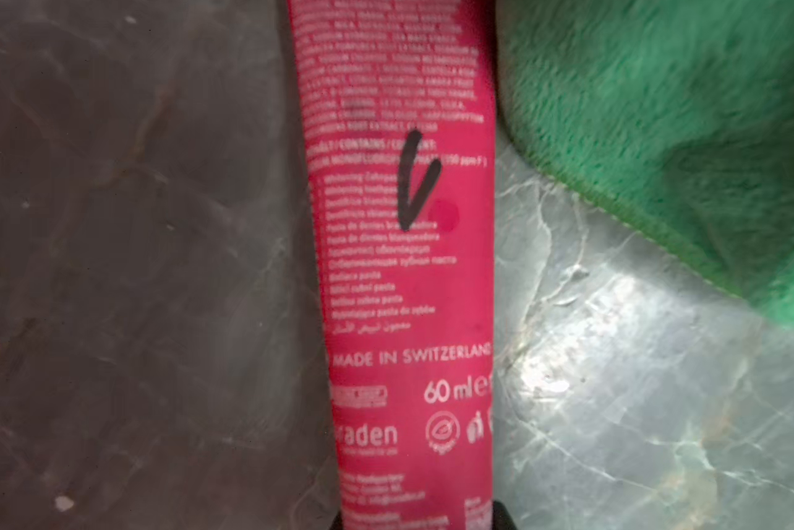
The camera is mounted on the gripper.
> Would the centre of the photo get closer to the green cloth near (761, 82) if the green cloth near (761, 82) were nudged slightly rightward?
no
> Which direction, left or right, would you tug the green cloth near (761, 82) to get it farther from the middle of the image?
right
